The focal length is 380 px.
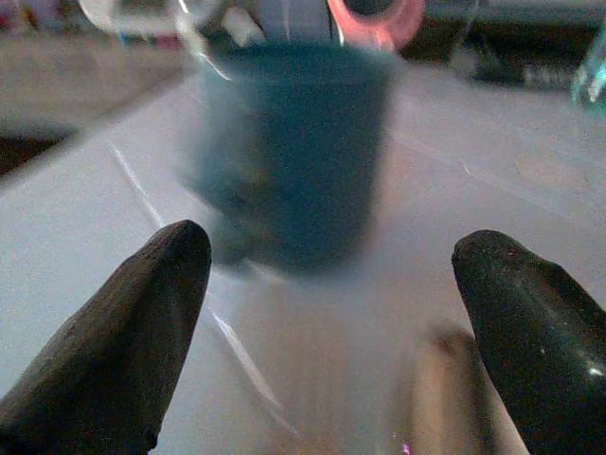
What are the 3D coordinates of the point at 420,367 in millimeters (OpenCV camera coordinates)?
(42, 51, 136)

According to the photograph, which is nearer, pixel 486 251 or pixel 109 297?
pixel 109 297

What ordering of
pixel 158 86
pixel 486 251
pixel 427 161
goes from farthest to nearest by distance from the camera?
pixel 158 86 > pixel 427 161 > pixel 486 251

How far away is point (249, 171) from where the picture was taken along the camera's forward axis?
0.456 ft

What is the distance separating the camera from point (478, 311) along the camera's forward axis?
0.089 m

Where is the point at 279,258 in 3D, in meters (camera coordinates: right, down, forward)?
(-0.010, 0.015, 0.167)

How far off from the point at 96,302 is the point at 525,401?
3.14 inches

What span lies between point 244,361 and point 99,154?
0.223m

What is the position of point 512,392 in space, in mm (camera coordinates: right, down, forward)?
(41, 33, 75)

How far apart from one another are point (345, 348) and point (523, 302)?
0.277ft

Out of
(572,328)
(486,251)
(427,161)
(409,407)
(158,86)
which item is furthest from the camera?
(158,86)

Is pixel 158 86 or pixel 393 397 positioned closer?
pixel 393 397

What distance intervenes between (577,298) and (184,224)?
8.4 cm

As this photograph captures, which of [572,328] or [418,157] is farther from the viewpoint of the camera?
[418,157]

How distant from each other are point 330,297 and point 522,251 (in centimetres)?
9.4

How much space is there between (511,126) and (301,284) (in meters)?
0.297

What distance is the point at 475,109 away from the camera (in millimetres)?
402

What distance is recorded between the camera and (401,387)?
0.131 m

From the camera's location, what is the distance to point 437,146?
0.311 metres

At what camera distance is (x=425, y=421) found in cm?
11.4

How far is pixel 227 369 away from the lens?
13.6 centimetres

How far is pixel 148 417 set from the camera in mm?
68

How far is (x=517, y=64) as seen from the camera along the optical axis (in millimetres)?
453
